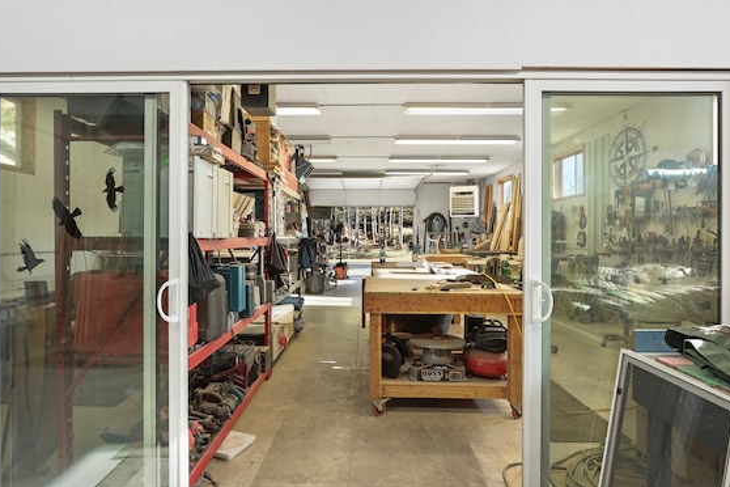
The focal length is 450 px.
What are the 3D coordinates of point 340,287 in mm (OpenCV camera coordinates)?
(-595, 1072, 11112)

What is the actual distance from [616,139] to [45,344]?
2.75 metres

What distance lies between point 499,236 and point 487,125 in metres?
3.53

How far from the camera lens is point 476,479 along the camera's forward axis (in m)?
2.52

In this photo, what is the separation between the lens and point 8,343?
2.02 m

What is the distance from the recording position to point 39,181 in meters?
2.03

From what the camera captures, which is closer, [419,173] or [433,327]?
[433,327]

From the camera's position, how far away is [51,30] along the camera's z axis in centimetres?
196

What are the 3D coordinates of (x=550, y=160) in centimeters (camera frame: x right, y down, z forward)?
(82, -37, 204)

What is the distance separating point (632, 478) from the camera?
1764mm

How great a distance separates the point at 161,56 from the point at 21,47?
2.02 ft

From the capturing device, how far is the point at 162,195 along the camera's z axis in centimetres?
201

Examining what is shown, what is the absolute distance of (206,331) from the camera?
8.40 feet

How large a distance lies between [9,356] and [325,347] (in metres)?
3.66

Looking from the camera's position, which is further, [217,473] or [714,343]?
[217,473]

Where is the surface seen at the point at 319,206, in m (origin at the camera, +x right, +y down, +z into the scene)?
(-1.27, -1.05, 12.73)

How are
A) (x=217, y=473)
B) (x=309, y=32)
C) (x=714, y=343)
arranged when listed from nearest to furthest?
(x=714, y=343)
(x=309, y=32)
(x=217, y=473)

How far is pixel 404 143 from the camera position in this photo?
778 centimetres

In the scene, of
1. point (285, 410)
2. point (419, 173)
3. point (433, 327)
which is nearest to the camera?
point (285, 410)

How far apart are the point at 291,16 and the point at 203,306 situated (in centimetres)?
158

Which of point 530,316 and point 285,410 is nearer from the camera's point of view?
point 530,316

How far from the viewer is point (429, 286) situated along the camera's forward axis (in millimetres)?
3459

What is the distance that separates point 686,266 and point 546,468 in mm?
1101
